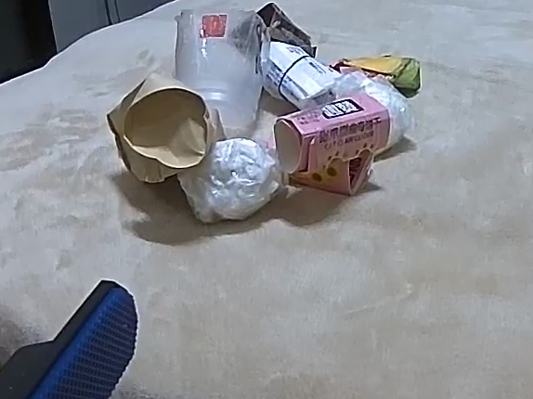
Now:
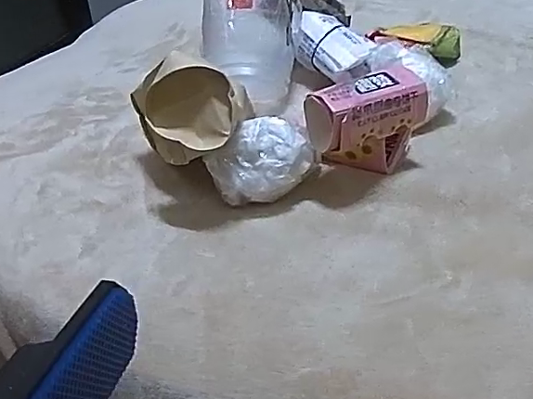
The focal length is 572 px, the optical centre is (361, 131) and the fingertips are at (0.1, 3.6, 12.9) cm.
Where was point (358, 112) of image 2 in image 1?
[325, 136]
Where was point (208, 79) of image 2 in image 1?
[184, 101]
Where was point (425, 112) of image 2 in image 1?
[387, 138]
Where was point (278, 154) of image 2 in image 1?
[248, 174]
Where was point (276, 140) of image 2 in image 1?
[247, 160]
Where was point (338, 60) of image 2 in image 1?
[304, 89]
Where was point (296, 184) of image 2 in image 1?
[265, 203]
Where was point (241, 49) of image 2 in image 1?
[213, 76]
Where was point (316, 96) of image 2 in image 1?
[285, 119]
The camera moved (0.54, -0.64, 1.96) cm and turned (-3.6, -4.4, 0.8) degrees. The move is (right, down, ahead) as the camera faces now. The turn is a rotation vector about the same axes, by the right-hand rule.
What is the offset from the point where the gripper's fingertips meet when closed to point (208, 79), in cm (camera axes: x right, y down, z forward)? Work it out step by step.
In image 1: (184, 101)
Lens distortion: too large to triangulate
Depth ≈ 27.7 cm
Right of the camera ≈ -7.6 cm
Down from the camera ≈ -2.6 cm
From the fingertips = (right, down, depth) − fingertips = (-7.6, -2.6, 27.7) − (0.1, 3.6, 12.9) = (-7.7, -6.2, 14.8) cm
If I closed now, would that point be between the fingertips? no
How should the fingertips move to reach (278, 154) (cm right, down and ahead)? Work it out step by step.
In image 1: (248, 174)
Lens distortion: too large to triangulate
Depth ≈ 29.3 cm
Right of the camera = (x − centre x) × depth ÷ focal length = (278 − 361) × 29.3 ÷ 572 = -4.3 cm
Down from the camera = (y − centre y) × depth ÷ focal length = (154 − 131) × 29.3 ÷ 572 = 1.2 cm
From the fingertips = (right, down, depth) − fingertips = (-4.3, 1.2, 29.3) − (0.1, 3.6, 12.9) = (-4.4, -2.4, 16.4) cm
If I closed now, would that point be between the fingertips? no
